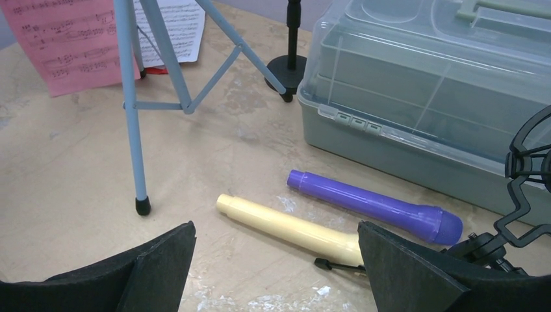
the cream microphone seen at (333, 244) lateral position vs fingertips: Right: 68 mm
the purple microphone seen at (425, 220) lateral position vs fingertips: Right: 187 mm
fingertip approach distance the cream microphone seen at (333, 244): 99 mm
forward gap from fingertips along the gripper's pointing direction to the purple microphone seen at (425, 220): 124 mm
